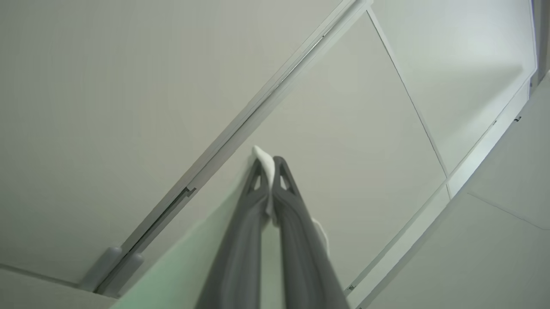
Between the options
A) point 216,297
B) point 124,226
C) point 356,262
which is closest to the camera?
point 216,297

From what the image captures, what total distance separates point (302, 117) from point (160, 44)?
1.425 ft

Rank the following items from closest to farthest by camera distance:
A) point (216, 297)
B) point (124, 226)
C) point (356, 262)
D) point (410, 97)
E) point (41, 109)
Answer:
point (216, 297), point (41, 109), point (124, 226), point (410, 97), point (356, 262)

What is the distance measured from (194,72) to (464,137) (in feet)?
4.46

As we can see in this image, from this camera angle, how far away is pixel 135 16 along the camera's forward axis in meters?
0.44

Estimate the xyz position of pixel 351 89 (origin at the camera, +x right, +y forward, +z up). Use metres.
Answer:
(0.264, 0.729, 0.200)

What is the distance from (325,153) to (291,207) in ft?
2.37

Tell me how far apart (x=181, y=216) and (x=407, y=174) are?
100.3 centimetres

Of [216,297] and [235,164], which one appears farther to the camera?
[235,164]

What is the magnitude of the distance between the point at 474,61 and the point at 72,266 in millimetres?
1701

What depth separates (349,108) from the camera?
753mm

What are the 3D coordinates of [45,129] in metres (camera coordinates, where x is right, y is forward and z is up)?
(-0.508, 0.439, 0.036)

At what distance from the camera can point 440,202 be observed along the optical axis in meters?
1.11

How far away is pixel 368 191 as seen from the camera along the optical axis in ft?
3.06

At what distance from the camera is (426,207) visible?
1117 mm

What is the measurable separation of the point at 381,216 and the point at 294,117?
731 mm

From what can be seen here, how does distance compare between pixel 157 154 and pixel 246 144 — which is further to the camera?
pixel 246 144

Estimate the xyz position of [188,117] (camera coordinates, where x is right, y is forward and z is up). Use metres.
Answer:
(-0.228, 0.551, 0.077)

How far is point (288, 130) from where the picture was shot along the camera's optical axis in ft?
2.25

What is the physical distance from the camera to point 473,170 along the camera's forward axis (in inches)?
44.33

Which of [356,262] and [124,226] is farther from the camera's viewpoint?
[356,262]

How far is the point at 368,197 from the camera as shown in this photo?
0.94 metres

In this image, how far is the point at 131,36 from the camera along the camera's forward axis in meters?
0.45
